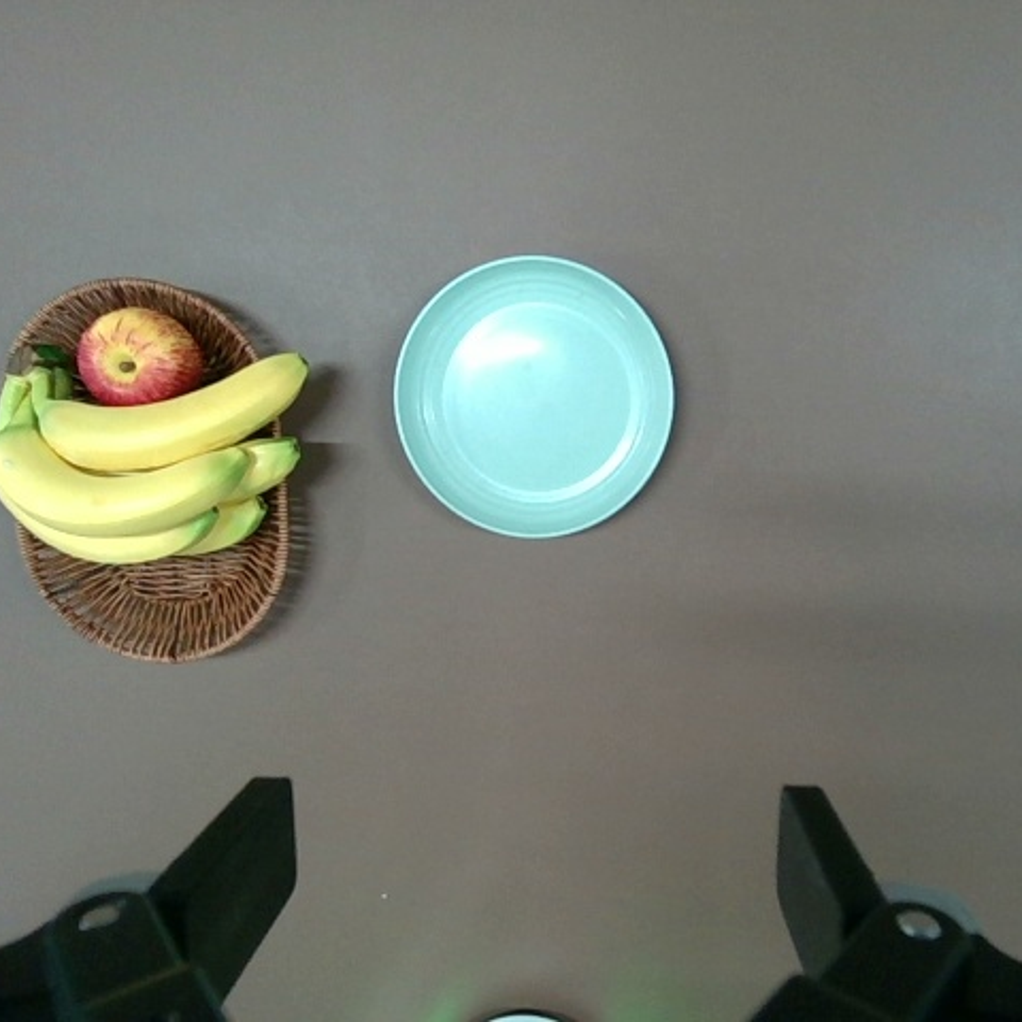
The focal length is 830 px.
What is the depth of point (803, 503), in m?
0.616
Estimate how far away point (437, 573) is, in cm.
63.3
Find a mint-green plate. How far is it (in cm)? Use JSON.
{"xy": [533, 377], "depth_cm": 59.9}
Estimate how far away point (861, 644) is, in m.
0.633
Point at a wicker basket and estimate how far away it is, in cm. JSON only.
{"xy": [179, 607], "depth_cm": 63.3}
